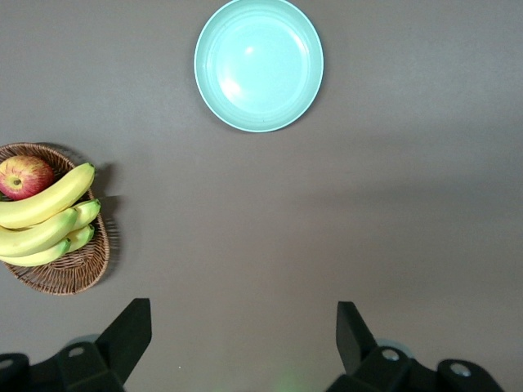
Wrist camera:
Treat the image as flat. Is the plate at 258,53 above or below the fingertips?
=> above
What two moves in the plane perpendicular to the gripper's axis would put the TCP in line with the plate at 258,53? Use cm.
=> right 0.1 cm and up 26.3 cm
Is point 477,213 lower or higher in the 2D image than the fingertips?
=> higher
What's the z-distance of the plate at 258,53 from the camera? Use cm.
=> approx. 49.9 cm
